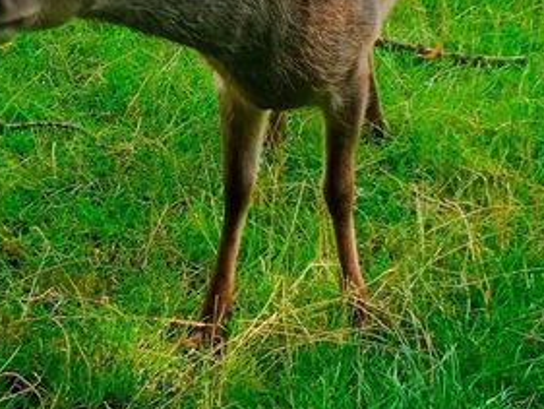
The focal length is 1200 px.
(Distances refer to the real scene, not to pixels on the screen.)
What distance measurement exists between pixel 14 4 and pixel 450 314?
1418 millimetres

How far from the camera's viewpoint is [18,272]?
10.8 ft

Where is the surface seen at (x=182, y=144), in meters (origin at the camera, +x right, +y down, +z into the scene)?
(-0.29, -0.20, 3.95)

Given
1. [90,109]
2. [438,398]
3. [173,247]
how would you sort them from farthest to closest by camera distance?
[90,109] > [173,247] > [438,398]

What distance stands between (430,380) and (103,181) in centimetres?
140

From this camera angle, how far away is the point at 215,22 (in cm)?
270

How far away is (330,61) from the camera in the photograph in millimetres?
2933

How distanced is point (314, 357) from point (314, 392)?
6.8 inches

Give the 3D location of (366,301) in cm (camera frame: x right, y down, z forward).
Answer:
(24, 25, 308)

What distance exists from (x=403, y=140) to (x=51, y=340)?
1.53 meters

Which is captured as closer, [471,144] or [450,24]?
[471,144]

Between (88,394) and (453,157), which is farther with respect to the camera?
(453,157)

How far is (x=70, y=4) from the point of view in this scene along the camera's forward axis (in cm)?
235

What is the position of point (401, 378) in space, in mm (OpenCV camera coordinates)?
(305, 409, 2859)

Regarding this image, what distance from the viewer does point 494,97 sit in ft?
13.9

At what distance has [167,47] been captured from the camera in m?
4.49

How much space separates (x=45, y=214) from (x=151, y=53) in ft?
3.62

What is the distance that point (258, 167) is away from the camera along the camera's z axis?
353cm

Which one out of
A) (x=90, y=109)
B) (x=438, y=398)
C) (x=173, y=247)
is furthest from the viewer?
(x=90, y=109)

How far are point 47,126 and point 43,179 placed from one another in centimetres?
38

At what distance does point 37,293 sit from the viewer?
125 inches

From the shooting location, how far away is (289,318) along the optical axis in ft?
9.74

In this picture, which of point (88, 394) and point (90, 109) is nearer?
point (88, 394)
